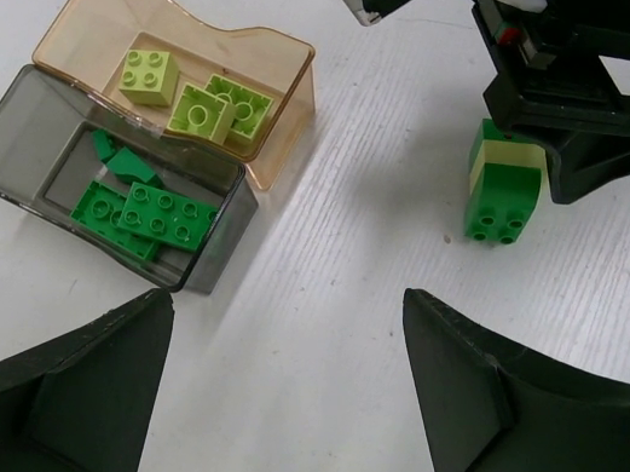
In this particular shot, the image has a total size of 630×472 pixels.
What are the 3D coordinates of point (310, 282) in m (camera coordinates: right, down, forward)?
(-0.003, 0.030, 0.306)

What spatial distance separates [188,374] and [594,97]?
0.857ft

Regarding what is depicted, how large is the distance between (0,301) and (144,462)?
0.494 feet

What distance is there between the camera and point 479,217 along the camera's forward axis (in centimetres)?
28.1

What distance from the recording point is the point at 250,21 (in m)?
0.354

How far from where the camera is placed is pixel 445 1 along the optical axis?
0.346 meters

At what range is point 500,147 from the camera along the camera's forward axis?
0.276 meters

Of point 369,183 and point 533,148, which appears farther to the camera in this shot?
point 369,183

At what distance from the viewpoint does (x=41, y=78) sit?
0.293 m

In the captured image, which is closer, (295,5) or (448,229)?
(448,229)

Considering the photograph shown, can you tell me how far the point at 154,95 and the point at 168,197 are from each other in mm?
81

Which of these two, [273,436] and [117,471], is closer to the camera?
[117,471]

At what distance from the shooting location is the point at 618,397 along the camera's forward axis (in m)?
0.064

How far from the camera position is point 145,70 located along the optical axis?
325 millimetres

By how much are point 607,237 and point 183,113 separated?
279 mm

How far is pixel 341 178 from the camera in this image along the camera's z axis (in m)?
0.321

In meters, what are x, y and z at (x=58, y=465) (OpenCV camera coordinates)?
(-0.045, 0.040, 0.080)

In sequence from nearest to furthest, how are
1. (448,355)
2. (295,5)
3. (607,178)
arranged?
(448,355) < (607,178) < (295,5)

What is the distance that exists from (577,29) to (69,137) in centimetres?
31.9

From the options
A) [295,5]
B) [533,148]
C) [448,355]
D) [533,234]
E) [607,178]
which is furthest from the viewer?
[295,5]

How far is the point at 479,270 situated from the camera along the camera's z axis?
30.0 cm

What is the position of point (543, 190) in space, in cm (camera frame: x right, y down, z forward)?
(14.8, -2.9, 31.0)

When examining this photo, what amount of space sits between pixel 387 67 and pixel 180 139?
0.513ft
